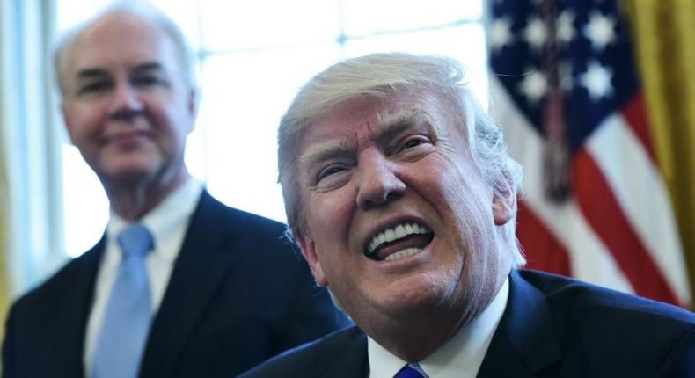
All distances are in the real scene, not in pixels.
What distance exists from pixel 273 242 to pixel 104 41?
77 centimetres

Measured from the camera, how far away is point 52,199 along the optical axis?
554 cm

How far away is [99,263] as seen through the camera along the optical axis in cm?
313

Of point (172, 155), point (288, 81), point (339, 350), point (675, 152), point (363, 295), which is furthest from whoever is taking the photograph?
point (288, 81)

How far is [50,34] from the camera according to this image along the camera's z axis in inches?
219

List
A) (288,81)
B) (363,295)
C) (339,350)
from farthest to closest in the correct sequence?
(288,81) → (339,350) → (363,295)

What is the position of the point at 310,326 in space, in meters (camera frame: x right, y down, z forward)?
(-0.09, 0.34, 2.78)

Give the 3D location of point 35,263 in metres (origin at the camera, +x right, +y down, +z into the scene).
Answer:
(-1.49, 0.36, 5.34)

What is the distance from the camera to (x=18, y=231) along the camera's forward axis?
520 centimetres

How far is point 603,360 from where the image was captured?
2.01m

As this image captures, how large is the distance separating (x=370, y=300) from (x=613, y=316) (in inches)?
18.2

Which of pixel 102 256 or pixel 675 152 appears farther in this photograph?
pixel 675 152

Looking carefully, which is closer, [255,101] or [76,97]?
[76,97]

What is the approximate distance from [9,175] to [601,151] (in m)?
2.74

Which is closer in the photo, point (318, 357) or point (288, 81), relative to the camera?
point (318, 357)

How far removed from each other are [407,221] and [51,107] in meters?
3.88

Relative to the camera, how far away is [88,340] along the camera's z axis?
9.68ft

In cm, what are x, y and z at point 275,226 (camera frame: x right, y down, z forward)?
(-19, 10, 296)

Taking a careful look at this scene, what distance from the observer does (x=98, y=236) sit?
557cm

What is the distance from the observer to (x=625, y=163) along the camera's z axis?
419cm

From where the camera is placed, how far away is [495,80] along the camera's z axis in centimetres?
436

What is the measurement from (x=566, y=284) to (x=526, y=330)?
0.75 ft

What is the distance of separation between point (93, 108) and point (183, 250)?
0.49 meters
